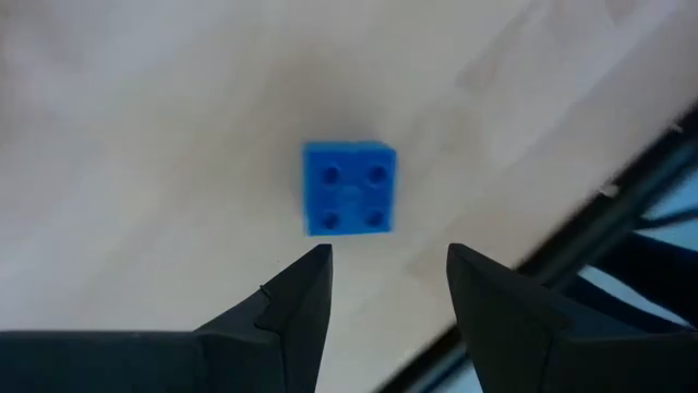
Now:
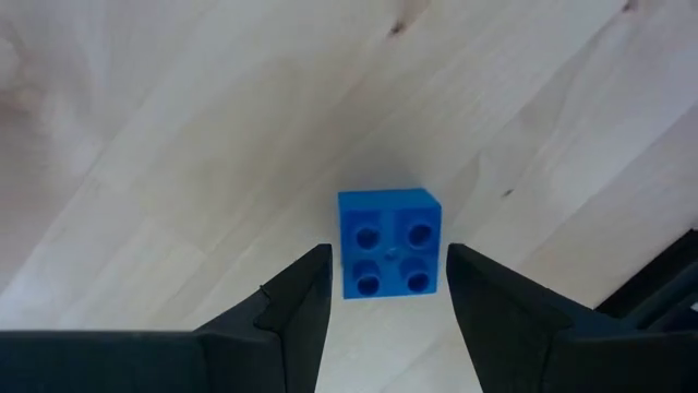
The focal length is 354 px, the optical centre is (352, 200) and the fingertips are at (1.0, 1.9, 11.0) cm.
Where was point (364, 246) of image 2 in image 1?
[327, 187]
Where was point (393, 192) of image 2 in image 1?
[352, 144]
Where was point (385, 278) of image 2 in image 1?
[346, 216]
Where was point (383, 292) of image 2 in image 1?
[344, 227]
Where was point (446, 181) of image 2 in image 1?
[397, 134]
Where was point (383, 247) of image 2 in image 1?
[344, 189]
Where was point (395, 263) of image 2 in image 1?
[354, 202]
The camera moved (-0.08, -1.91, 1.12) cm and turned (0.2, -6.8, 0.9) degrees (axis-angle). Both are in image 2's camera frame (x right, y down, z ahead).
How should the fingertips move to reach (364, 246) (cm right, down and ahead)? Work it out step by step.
Match in image 1: (327, 187)
Lens distortion: small
With the camera's turn undone = (327, 187) rotated by (-0.2, 6.8, -0.9) degrees = (369, 188)
Disparity in y = 188 - 246 = -58 px
Pixels from centre = 188 - 200 = -12 px
Depth = (focal length * move down - pixels from centre * move ahead) / disparity = (354 * (-1.91) - (-12) * 1.12) / (-58) = (-676.14 - (-13.44)) / (-58) = -662.7 / (-58) = 11.4 cm
Right of the camera = (x - centre x) * depth / focal length = (364 - 352) * 11.4 / 354 = 0.4 cm
Down from the camera = (y - centre y) * depth / focal length = (246 - 200) * 11.4 / 354 = 1.5 cm
Offset = (right, down, depth) - fingertips = (0.4, 1.5, 11.4) - (1.0, 1.9, 11.0) = (-0.6, -0.4, 0.4) cm
If I closed now, would that point be between the fingertips? maybe
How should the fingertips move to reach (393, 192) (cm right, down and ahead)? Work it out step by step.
Match in image 1: (352, 144)
Lens distortion: small
With the camera's turn undone = (352, 144) rotated by (-0.2, 6.8, -0.9) degrees = (393, 145)
Disparity in y = 145 - 192 = -47 px
Pixels from centre = 145 - 200 = -55 px
Depth = (focal length * move down - pixels from centre * move ahead) / disparity = (354 * (-1.91) - (-55) * 1.12) / (-47) = (-676.14 - (-61.6)) / (-47) = -614.54 / (-47) = 13.1 cm
Right of the camera = (x - centre x) * depth / focal length = (393 - 352) * 13.1 / 354 = 1.5 cm
Down from the camera = (y - centre y) * depth / focal length = (192 - 200) * 13.1 / 354 = -0.3 cm
Offset = (right, down, depth) - fingertips = (1.5, -0.3, 13.1) - (1.0, 1.9, 11.0) = (0.5, -2.2, 2.1) cm
If I closed now, would that point be between the fingertips? no
